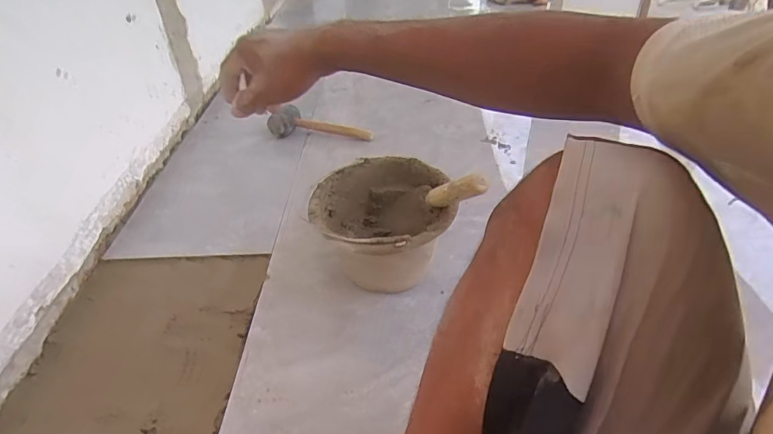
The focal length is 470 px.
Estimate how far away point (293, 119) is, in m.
1.268
